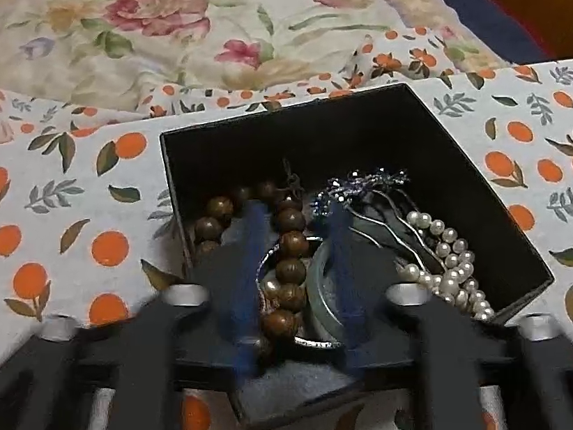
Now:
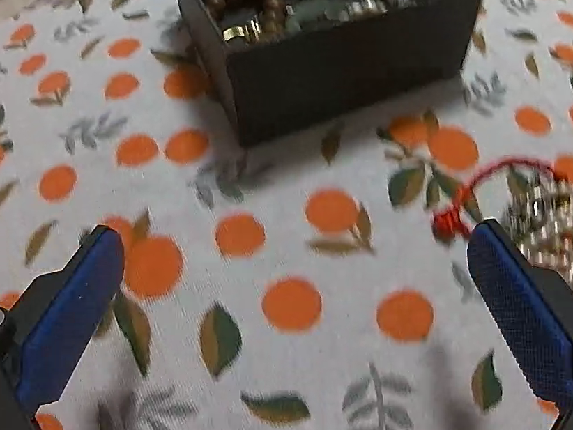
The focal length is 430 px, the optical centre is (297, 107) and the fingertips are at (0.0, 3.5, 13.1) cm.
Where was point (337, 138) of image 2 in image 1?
[352, 423]
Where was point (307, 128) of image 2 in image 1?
[320, 411]
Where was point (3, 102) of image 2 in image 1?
out of view
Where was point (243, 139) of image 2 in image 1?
out of view
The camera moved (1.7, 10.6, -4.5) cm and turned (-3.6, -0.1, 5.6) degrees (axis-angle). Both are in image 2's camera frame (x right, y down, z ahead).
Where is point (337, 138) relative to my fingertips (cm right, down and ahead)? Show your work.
Match in image 1: (352, 423)
Lens distortion: too large to triangulate
Depth ≈ 19.4 cm
Right of the camera = (x - centre x) * depth / focal length = (337 - 297) * 19.4 / 430 = 1.8 cm
Down from the camera = (y - centre y) * depth / focal length = (138 - 107) * 19.4 / 430 = 1.4 cm
From the fingertips = (right, down, depth) - fingertips = (1.8, 1.4, 19.4) - (0.0, 3.5, 13.1) = (1.8, -2.1, 6.3) cm
If I closed now, would that point be between the fingertips? no
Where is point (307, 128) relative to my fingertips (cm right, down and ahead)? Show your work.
Match in image 1: (320, 411)
Lens distortion: too large to triangulate
Depth ≈ 19.8 cm
Right of the camera = (x - centre x) * depth / focal length = (307 - 297) * 19.8 / 430 = 0.5 cm
Down from the camera = (y - centre y) * depth / focal length = (128 - 107) * 19.8 / 430 = 1.0 cm
From the fingertips = (right, down, depth) - fingertips = (0.5, 1.0, 19.8) - (0.0, 3.5, 13.1) = (0.5, -2.5, 6.7) cm
If I closed now, would that point be between the fingertips? no
